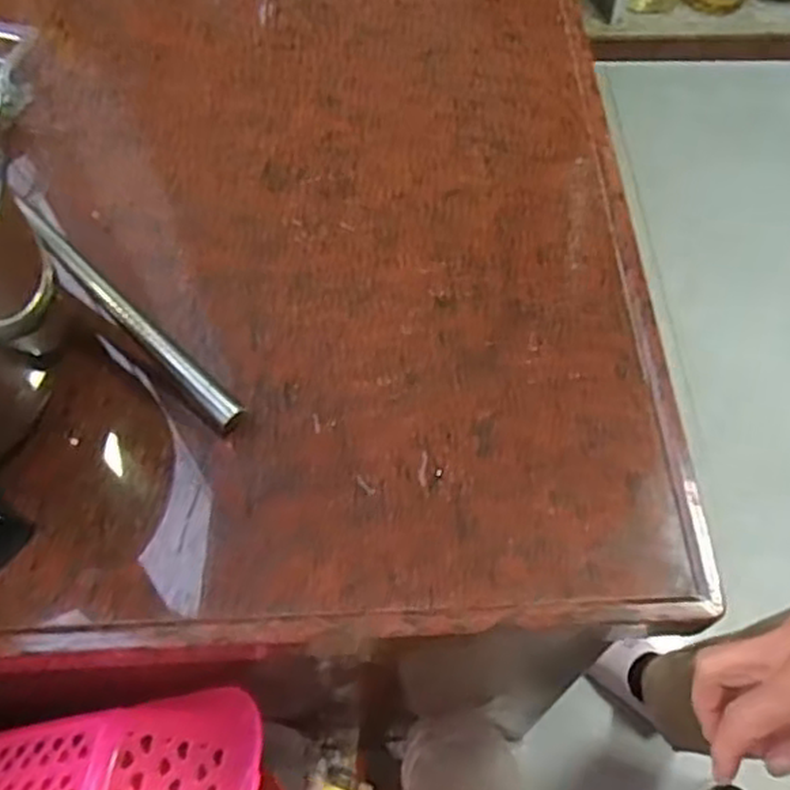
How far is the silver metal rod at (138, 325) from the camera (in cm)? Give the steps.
Opposite edges: (22, 212), (239, 423)
Physical size ~ 17.4 cm
Size in the image = sqrt((239 - 22)**2 + (423 - 212)**2) = 303 px
Focal length ~ 760 px
Depth = focal length * physical size / size in the image = 760 * 17.4 / 303 = 43.6 cm
